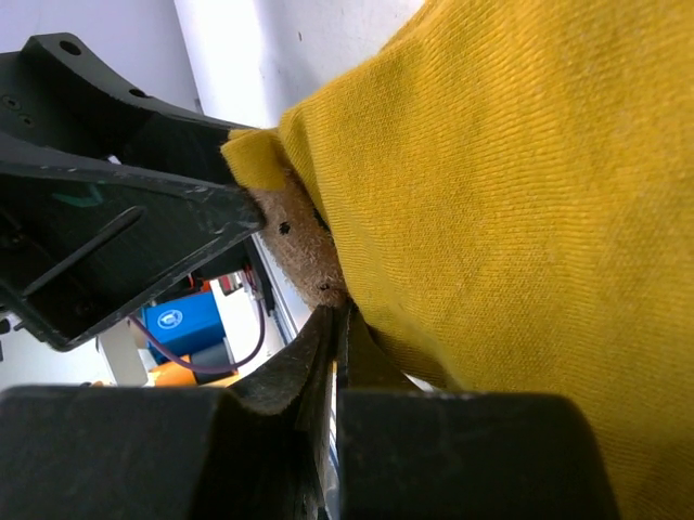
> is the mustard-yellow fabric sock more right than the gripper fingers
Yes.
